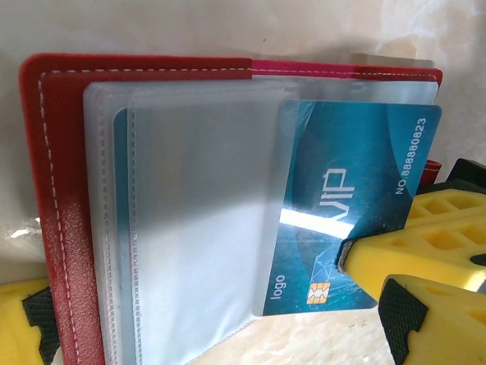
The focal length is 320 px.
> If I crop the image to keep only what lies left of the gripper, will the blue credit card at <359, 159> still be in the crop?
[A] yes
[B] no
B
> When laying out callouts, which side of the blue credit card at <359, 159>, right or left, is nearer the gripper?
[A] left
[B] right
A
